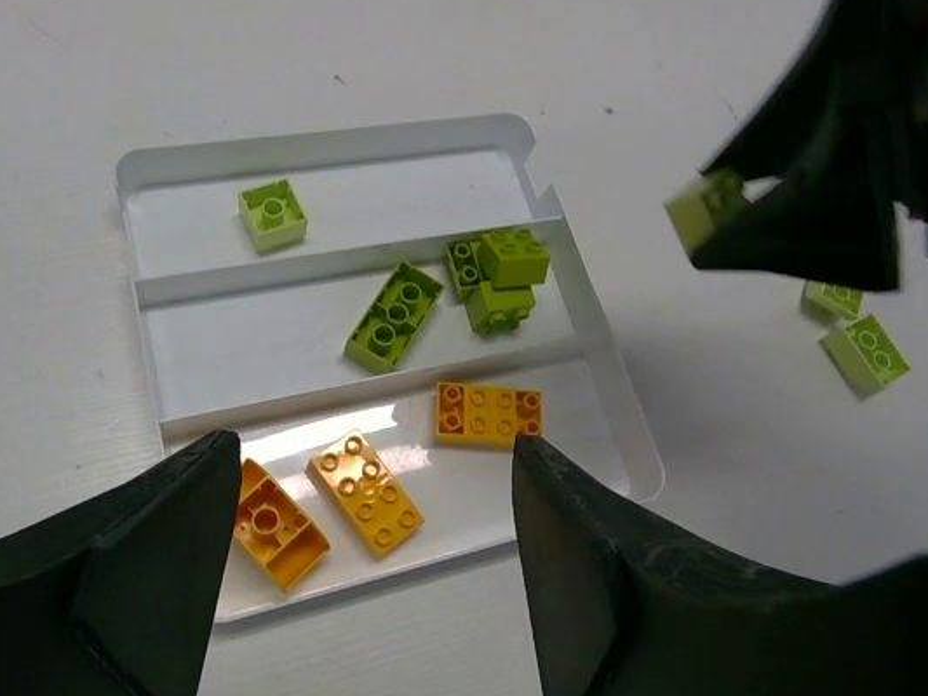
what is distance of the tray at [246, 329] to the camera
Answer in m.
The depth is 0.399m.
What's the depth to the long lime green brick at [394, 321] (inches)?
I'd estimate 15.7in.
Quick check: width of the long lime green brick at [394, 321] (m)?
Just about 0.032m.
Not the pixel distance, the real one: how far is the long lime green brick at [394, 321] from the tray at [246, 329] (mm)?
~86mm
